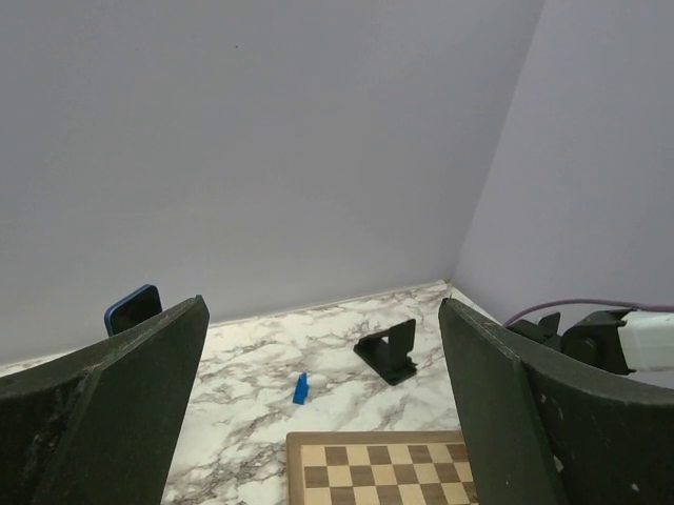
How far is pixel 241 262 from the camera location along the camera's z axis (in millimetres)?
774

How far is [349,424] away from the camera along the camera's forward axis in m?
0.649

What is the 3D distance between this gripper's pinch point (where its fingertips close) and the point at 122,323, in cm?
35.7

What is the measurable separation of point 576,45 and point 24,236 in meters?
1.001

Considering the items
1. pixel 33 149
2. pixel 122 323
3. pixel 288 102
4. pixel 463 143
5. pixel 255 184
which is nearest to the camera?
pixel 122 323

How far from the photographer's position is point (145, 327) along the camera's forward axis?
112mm

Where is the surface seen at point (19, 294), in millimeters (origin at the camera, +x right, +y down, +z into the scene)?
(-478, 54, 609)

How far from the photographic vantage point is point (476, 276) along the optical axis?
3.510 feet

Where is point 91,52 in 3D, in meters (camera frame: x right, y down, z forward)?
(-0.313, -0.259, 0.512)

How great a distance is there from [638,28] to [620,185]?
10.42 inches

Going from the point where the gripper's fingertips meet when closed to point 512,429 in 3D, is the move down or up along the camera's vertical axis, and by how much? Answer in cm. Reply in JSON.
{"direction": "down", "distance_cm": 1.9}

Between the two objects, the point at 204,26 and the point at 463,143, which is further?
the point at 463,143

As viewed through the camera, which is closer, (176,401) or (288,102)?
(176,401)

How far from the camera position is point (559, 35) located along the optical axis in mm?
812

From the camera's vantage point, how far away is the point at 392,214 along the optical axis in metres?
0.905

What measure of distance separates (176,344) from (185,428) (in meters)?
0.549

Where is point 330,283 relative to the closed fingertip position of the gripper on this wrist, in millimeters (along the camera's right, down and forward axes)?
(-15, 39, 766)

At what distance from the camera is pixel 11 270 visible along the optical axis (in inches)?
23.13

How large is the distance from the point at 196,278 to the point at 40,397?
70.6cm

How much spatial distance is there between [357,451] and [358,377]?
0.175 metres

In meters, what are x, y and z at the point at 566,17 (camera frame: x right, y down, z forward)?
(0.443, -0.470, 0.797)

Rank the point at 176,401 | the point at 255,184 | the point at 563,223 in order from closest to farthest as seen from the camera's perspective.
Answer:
the point at 176,401 → the point at 255,184 → the point at 563,223

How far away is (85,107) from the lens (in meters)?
0.538

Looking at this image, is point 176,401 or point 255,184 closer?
point 176,401

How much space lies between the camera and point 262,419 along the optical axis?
0.630 meters

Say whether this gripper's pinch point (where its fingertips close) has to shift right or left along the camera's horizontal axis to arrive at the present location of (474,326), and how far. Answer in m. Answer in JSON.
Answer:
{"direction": "right", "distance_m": 0.043}

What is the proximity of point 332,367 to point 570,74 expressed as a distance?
0.734 meters
